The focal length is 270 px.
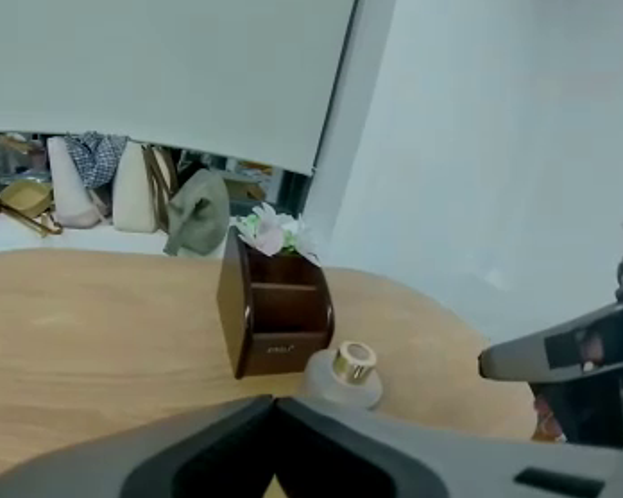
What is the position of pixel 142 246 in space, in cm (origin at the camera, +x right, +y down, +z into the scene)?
(-46.0, -1.2, 65.3)

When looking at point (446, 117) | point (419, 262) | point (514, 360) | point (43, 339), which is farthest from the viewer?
point (419, 262)

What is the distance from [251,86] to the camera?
2.726 feet

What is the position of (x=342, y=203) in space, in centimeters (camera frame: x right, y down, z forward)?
(10.8, -15.7, 93.0)

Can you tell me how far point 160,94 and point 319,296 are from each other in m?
0.826

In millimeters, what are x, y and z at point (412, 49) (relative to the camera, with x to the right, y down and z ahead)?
(366, -693, 821)

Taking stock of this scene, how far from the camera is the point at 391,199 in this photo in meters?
1.015

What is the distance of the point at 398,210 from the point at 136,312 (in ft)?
3.188

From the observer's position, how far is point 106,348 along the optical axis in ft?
0.737

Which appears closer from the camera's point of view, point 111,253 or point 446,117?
point 111,253

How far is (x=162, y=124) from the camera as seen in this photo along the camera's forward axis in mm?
745

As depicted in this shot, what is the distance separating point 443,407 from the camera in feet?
1.006

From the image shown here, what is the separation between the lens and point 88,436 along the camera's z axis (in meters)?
0.140

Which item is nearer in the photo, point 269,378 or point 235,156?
point 269,378

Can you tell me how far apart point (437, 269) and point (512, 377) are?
1.310 m

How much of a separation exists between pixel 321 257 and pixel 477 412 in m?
0.721

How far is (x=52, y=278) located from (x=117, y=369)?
210 millimetres

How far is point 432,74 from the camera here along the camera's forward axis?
89.2cm

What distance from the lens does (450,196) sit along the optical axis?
1168 millimetres

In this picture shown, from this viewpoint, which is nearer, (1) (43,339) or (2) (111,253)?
(1) (43,339)

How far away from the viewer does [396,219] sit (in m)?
1.068

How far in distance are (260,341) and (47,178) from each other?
112.5 cm

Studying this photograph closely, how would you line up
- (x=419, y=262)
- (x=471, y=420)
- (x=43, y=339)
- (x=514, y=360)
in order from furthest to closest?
(x=419, y=262), (x=471, y=420), (x=43, y=339), (x=514, y=360)
